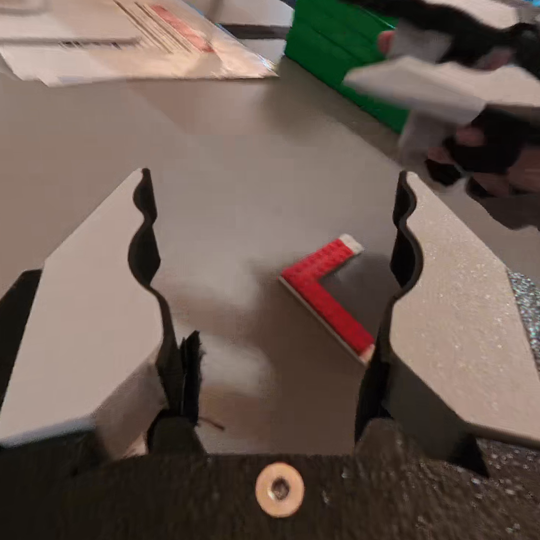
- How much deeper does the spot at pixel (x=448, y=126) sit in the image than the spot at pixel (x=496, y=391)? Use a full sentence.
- Relative to the spot at pixel (x=496, y=391), the spot at pixel (x=448, y=126) is further back by 5.3 inches.
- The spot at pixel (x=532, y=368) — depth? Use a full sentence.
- The depth of the spot at pixel (x=532, y=368) is 2.8 inches.
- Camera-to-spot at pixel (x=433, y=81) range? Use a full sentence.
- Seen from the camera, the spot at pixel (x=433, y=81) lies at a depth of 6.7 inches.
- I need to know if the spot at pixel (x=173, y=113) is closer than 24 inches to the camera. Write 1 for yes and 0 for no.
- 1
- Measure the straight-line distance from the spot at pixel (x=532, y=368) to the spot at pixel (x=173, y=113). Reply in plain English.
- Straight-line distance, the spot at pixel (x=532, y=368) to the spot at pixel (x=173, y=113): 12.6 inches.
